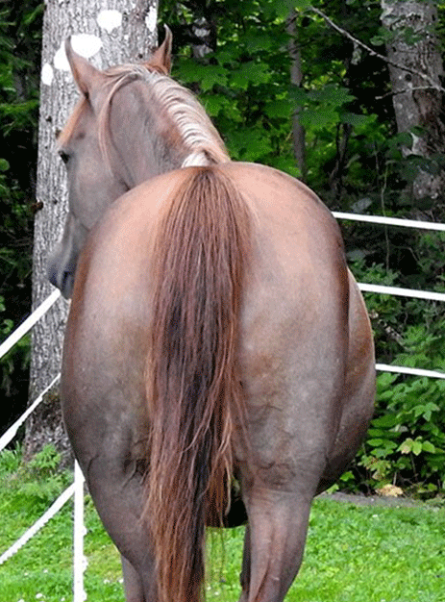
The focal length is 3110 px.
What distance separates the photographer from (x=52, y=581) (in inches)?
713

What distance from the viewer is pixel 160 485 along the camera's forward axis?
879 centimetres

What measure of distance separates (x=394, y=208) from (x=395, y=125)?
2.14 metres

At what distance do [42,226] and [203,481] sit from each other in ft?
40.3

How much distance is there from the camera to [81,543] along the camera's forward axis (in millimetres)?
15311

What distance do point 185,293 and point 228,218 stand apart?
0.29 metres

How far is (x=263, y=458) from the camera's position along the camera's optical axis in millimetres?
8874

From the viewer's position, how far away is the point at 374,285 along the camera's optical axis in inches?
954

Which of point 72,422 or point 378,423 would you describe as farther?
point 378,423

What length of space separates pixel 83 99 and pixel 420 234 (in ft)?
48.3

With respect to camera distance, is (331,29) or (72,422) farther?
(331,29)

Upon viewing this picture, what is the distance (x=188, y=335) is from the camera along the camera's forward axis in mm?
8723

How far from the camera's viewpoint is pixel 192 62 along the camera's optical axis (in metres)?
25.0

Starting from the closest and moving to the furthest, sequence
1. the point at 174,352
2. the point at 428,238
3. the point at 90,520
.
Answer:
the point at 174,352
the point at 90,520
the point at 428,238

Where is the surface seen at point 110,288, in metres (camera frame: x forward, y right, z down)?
(9.15, -0.33, -0.04)

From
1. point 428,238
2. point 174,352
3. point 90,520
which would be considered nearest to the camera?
point 174,352

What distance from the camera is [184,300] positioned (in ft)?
28.7

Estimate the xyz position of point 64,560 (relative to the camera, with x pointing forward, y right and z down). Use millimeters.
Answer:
(19081, -969, 1591)

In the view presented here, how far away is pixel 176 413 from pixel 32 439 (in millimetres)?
12567

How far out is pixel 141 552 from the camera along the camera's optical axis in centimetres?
916

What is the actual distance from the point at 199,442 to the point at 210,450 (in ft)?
0.24

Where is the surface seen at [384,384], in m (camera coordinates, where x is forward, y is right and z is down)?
(23.25, 1.22, 0.62)

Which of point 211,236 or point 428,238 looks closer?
point 211,236
